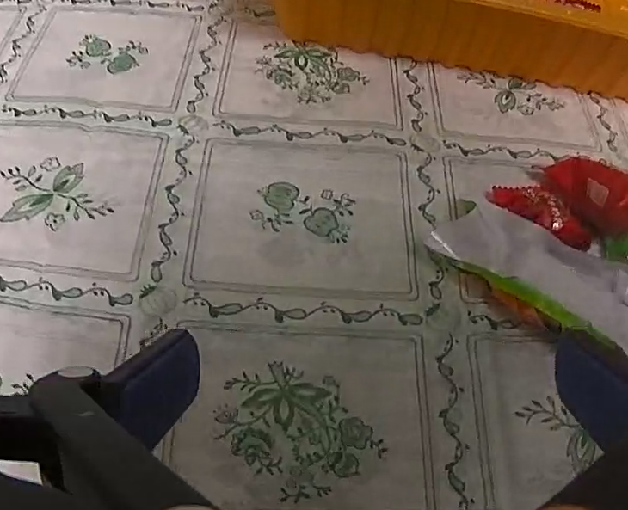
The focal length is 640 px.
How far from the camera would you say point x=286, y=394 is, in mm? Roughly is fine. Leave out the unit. 207
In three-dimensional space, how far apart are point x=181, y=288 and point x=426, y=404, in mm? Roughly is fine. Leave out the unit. 93
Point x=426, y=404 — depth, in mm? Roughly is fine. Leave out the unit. 209
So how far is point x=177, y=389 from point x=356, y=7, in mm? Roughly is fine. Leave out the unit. 206
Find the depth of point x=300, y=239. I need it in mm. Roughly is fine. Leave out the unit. 242
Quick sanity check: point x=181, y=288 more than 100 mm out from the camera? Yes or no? yes
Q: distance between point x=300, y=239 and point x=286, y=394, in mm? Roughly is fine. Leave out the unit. 62
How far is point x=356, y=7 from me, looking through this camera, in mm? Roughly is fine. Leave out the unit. 274
